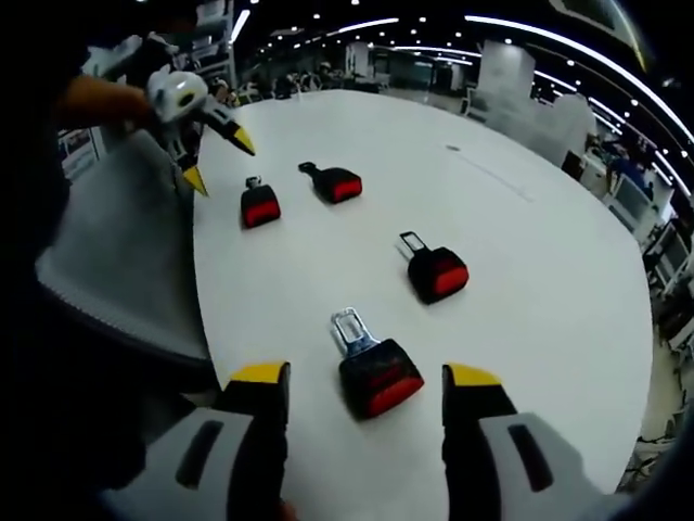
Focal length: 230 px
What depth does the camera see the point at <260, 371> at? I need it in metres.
0.091 m
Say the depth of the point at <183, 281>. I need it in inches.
8.9 in
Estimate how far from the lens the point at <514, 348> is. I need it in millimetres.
172 mm
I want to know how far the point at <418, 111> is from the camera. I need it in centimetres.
86.4 cm
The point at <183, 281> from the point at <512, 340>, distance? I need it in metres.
0.373 m
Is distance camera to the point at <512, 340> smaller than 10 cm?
no
